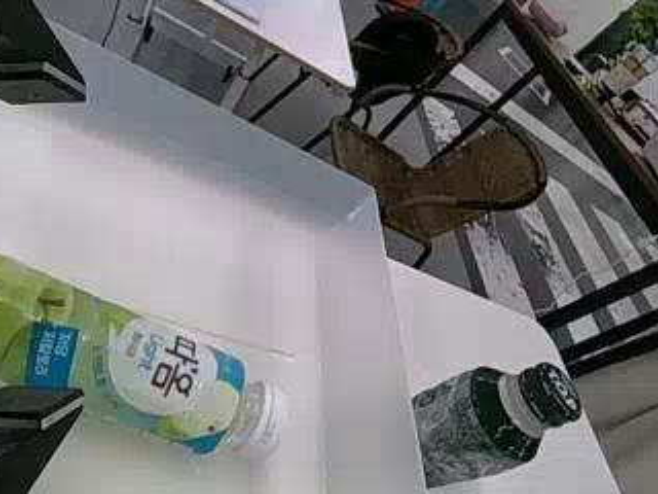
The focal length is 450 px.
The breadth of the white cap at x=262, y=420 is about 2.7 cm.
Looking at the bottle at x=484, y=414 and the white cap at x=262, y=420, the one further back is the bottle.
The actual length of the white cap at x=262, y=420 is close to 3.8 cm.
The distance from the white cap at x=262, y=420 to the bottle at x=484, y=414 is 15.8 cm.
